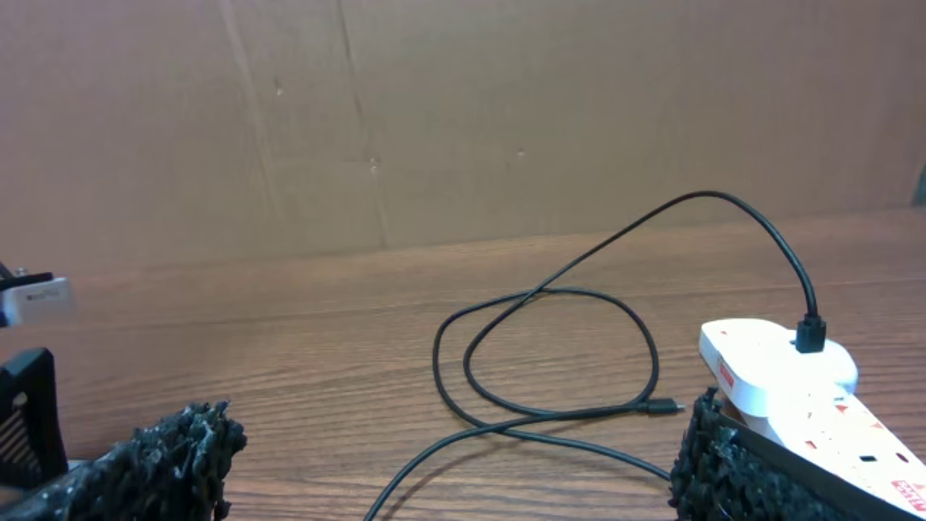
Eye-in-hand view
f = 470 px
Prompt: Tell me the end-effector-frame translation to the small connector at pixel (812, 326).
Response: Move 8.1in right, 3.1in down and 6.4in forward.

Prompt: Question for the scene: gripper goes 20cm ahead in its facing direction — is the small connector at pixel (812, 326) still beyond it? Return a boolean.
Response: False

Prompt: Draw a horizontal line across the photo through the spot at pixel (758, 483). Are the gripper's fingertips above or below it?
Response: The gripper's fingertips appear above the spot at pixel (758, 483) in the photo.

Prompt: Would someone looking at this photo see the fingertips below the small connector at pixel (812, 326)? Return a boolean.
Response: True.

